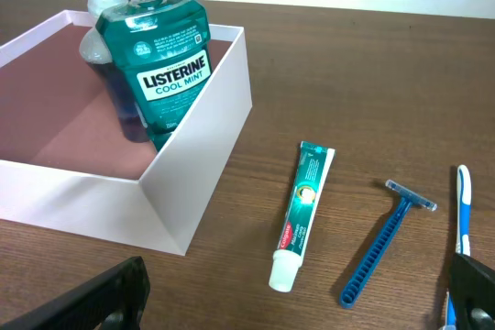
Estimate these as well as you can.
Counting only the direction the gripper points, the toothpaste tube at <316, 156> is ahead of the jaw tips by 189 millimeters.
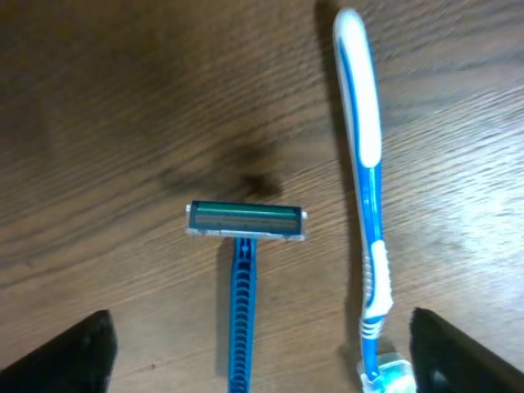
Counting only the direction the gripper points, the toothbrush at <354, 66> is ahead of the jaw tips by 42 millimeters.
